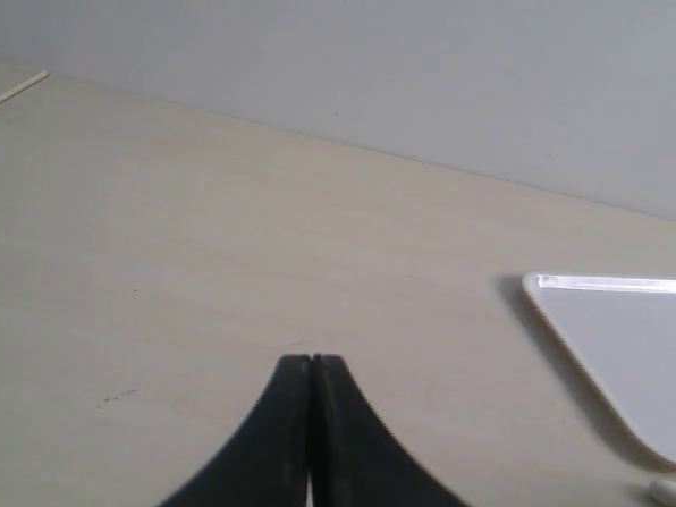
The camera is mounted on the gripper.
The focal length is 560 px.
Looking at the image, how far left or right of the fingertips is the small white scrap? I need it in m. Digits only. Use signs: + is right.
+0.209
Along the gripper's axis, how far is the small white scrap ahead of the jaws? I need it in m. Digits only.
0.164
